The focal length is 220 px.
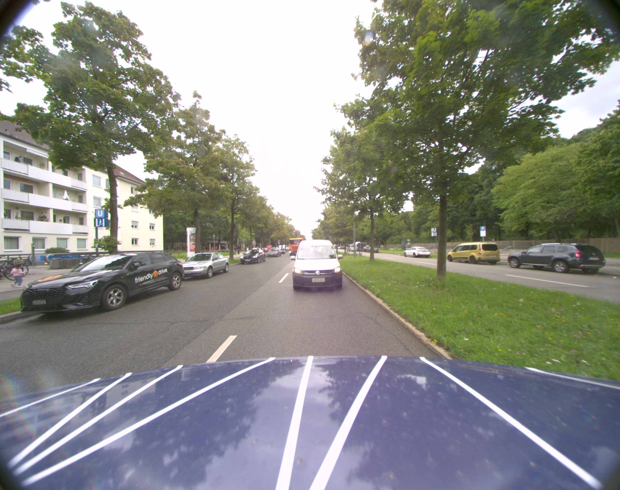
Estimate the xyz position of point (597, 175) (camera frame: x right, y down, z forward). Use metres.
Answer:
(17.07, -4.26, 12.97)

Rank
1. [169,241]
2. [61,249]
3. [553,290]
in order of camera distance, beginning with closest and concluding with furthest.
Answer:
[553,290], [61,249], [169,241]

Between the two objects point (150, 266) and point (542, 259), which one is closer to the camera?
point (150, 266)

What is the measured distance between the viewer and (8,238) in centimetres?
2150

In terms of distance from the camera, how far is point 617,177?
40.2ft

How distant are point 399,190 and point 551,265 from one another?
37.5 feet

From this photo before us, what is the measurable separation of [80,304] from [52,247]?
1222 inches

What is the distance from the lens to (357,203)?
14144mm

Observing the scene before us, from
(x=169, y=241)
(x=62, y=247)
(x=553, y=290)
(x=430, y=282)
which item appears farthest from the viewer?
(x=169, y=241)

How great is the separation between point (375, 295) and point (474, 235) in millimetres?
59547

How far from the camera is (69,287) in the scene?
5.23 meters

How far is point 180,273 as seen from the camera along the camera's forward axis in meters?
9.01

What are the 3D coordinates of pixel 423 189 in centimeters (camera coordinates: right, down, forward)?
(360, -184, 695)

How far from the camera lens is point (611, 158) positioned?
1325 centimetres

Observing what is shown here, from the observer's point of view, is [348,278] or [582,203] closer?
[348,278]

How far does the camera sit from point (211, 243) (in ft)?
229

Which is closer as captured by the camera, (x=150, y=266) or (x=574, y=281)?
(x=150, y=266)

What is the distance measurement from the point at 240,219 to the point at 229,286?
20.7 metres

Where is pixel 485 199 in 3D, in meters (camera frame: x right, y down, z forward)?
(33.48, -9.26, 41.84)

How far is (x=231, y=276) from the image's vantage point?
42.7 ft

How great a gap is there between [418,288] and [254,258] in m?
17.2

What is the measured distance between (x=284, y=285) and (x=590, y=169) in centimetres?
1998

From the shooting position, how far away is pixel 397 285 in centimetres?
760
